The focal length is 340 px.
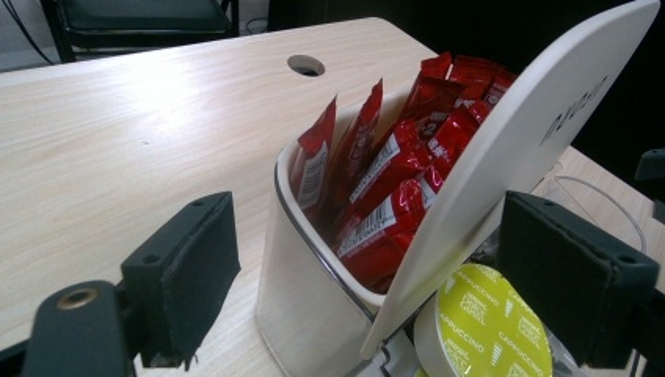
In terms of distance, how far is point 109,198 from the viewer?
0.807 ft

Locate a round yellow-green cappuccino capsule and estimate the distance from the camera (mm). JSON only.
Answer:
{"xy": [483, 330], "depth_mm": 124}

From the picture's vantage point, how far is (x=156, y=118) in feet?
1.01

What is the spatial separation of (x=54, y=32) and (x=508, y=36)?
1.07 metres

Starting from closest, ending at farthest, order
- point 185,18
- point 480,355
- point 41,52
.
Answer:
point 480,355 < point 185,18 < point 41,52

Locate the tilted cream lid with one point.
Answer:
[518,148]

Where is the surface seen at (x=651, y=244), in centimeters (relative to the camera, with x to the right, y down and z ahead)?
(36.3, 6.4, 38.2)

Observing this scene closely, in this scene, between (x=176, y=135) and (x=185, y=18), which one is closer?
(x=176, y=135)

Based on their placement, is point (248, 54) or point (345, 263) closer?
point (345, 263)

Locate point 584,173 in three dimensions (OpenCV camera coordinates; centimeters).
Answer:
(33.5, -1.9, 44.5)

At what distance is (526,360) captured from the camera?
0.12 meters

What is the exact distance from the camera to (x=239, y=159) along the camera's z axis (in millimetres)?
302

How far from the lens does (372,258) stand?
0.402ft

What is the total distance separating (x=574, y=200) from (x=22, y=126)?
55.2 centimetres

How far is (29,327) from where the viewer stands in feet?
0.61

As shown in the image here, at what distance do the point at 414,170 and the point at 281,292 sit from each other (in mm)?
80

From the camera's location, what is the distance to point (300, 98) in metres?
0.38

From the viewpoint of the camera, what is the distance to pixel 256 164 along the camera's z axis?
0.30 metres

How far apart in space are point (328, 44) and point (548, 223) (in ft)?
1.55
